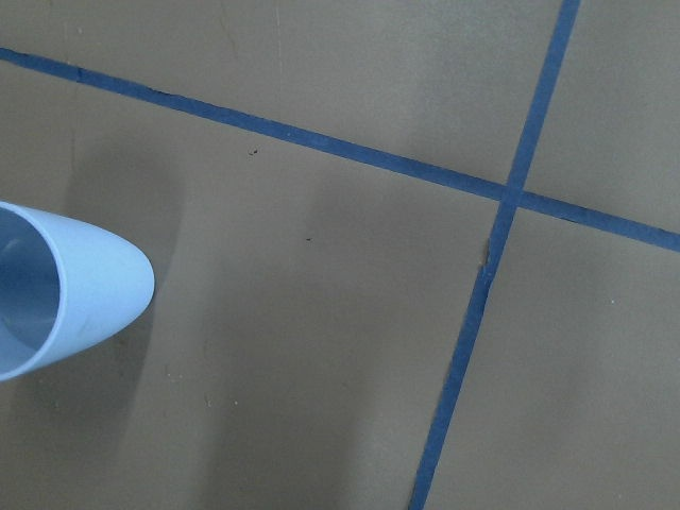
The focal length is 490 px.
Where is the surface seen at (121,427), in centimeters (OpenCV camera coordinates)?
(-14.0, 11.1, 31.3)

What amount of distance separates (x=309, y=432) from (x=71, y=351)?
0.14 metres

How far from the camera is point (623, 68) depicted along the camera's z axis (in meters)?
0.28

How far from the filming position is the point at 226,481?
0.30 m

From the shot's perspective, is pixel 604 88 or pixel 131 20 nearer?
pixel 604 88

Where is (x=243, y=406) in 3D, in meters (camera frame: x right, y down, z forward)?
(-0.060, 0.095, 0.305)

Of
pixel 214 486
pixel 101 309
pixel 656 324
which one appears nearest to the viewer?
pixel 101 309

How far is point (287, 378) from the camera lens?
11.89 inches

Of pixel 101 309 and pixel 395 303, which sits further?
pixel 395 303

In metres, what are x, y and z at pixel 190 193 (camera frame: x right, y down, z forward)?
(-0.095, -0.038, 0.311)

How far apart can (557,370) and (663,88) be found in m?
0.17

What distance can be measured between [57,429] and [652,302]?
1.226 ft

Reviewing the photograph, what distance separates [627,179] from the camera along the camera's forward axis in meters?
0.28

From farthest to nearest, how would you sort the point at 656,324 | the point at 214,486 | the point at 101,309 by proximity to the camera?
1. the point at 214,486
2. the point at 656,324
3. the point at 101,309

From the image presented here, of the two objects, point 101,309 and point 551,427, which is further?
point 551,427

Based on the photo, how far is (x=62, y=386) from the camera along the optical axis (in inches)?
12.50

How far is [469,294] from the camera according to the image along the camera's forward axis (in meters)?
0.29

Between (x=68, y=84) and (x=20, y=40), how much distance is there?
4.7 centimetres

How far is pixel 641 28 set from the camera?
0.28 meters

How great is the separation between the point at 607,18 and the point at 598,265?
145mm

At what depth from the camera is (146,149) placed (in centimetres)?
31.5

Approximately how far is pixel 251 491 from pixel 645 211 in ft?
0.94

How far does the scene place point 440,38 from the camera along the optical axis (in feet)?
0.97
